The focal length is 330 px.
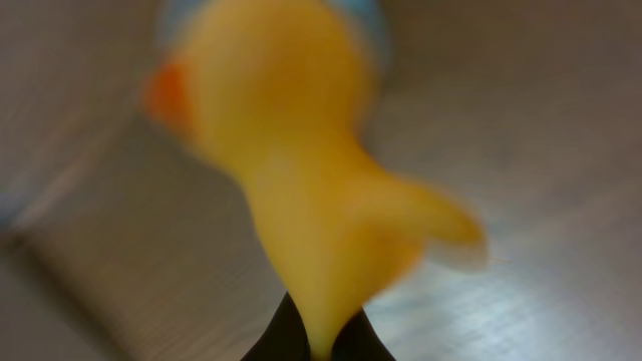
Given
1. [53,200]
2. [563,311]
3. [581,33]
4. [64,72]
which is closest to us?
[581,33]

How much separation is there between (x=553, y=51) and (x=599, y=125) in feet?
0.158

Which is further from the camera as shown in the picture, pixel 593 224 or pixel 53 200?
pixel 53 200

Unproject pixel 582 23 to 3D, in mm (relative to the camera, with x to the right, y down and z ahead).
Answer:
(139, -82, 170)

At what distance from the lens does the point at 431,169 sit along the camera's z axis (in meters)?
0.199

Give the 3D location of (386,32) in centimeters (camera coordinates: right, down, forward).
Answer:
(4.0, -8.6, 18.9)

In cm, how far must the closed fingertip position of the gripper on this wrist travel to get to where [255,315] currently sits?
16.8

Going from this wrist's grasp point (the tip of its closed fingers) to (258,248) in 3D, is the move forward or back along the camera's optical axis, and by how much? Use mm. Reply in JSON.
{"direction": "forward", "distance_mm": 136}

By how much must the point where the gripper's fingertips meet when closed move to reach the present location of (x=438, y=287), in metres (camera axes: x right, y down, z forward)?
(0.079, 0.036, 0.116)

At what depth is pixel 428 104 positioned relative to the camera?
19.2cm

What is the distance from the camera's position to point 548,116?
18.1 centimetres

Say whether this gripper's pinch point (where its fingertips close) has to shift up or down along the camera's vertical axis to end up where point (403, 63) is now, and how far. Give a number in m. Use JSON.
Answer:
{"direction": "up", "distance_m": 0.103}

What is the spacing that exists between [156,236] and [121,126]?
85 millimetres

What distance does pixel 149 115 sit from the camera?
0.752ft

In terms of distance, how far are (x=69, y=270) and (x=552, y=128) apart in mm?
365

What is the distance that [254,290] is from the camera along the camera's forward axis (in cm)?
23.8

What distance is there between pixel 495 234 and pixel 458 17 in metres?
0.129

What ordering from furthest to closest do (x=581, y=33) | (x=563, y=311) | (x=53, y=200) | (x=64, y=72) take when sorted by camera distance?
(x=53, y=200) > (x=64, y=72) > (x=563, y=311) > (x=581, y=33)

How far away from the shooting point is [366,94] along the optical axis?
19.8cm

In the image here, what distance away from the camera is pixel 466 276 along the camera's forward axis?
0.675 feet

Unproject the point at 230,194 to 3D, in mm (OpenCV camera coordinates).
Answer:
(-61, 10, 228)

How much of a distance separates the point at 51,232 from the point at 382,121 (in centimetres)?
27.9

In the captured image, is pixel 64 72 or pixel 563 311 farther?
pixel 64 72

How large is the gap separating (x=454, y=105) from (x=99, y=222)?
0.271m

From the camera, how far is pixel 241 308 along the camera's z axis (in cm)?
24.3

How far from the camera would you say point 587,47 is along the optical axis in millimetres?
171
